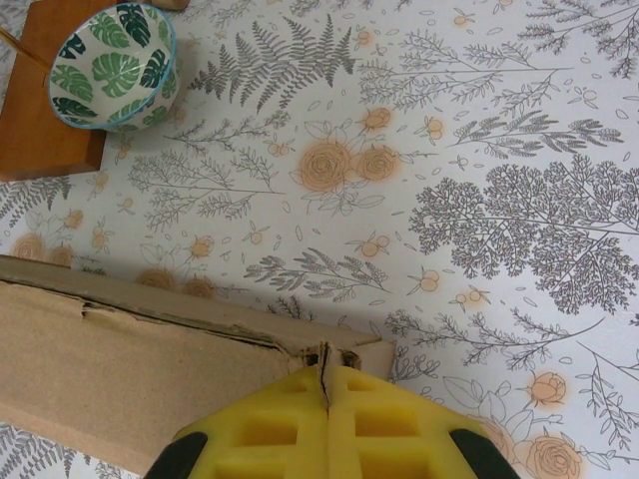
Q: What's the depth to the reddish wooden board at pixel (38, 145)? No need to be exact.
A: Approximately 37 cm.
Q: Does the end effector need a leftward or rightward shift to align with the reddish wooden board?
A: Left.
